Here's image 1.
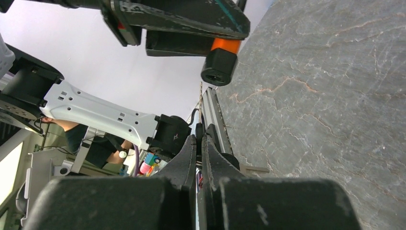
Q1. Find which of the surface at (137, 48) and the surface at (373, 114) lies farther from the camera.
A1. the surface at (137, 48)

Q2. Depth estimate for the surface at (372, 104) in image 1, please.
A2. 20.9 cm

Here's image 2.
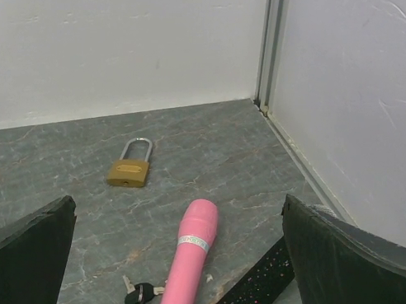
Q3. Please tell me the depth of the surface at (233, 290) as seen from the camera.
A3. 36.1 cm

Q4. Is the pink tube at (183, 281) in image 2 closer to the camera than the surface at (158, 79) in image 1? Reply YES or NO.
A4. YES

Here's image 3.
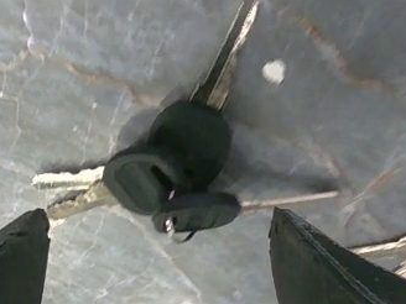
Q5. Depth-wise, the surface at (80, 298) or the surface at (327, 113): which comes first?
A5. the surface at (327, 113)

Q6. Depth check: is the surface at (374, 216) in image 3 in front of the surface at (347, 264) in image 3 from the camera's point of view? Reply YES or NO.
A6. NO

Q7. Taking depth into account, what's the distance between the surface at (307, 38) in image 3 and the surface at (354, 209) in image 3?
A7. 6.4 cm

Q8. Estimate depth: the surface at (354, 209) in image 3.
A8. 19.1 cm

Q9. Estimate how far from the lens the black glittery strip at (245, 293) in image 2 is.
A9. 35.3 cm

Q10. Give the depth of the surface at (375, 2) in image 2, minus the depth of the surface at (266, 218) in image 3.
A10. 23.8 cm

